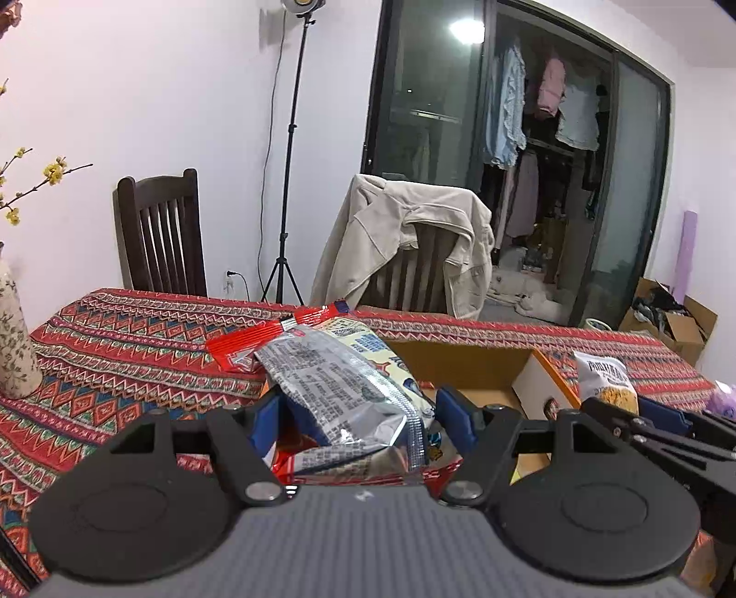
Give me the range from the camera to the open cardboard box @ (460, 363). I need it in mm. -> 426 millimeters.
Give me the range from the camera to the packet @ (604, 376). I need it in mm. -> 172 millimeters.
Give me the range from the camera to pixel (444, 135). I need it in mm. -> 1815 millimeters.
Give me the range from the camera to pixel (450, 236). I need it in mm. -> 1122 millimeters.
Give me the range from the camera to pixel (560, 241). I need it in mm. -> 3462 millimeters.
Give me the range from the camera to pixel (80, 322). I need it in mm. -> 443 millimeters.
